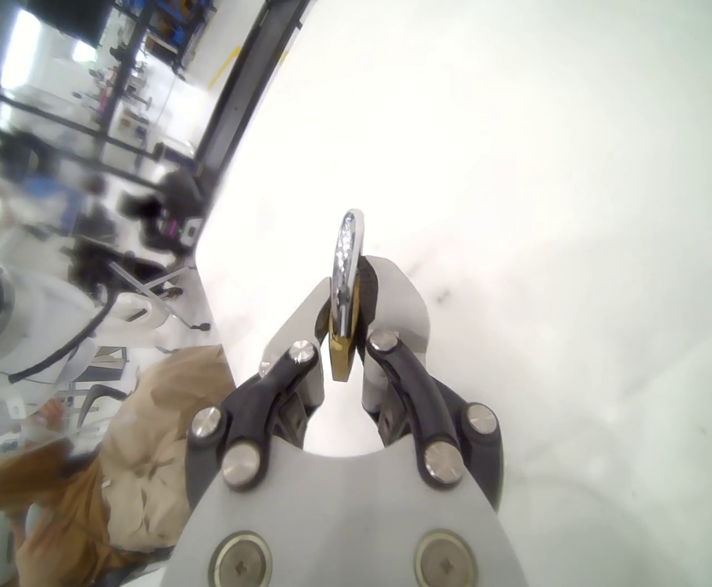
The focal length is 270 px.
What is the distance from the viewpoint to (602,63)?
4.39 inches

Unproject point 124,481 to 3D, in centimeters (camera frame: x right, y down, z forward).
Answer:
(-57.9, 51.0, 62.1)

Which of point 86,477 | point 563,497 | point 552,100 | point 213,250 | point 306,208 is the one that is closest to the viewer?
point 563,497

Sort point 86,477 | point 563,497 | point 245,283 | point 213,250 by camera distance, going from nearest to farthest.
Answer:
point 563,497, point 245,283, point 213,250, point 86,477

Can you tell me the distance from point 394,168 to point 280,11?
108.8cm

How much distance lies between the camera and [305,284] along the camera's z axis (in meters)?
0.223

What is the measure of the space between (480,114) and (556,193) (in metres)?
0.065

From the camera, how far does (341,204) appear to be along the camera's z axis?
0.212 metres

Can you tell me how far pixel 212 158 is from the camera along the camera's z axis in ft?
3.086

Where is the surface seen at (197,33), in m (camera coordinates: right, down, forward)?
(-1.551, -2.465, 2.484)

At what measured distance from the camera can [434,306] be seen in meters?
0.148

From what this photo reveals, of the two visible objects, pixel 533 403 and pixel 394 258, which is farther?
pixel 394 258

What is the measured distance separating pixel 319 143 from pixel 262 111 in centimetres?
15.4

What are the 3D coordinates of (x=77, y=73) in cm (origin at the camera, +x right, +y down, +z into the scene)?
(-243.5, -182.9, 208.1)

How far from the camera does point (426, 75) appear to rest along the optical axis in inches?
6.92

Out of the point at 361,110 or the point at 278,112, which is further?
the point at 278,112

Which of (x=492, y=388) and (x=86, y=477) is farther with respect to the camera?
(x=86, y=477)

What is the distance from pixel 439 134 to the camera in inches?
6.43

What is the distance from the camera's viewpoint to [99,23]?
2057mm

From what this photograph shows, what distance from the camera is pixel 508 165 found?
0.440 ft

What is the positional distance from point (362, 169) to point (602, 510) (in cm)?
22.4

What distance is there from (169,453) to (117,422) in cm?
19.5

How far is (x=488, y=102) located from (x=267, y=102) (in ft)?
0.947
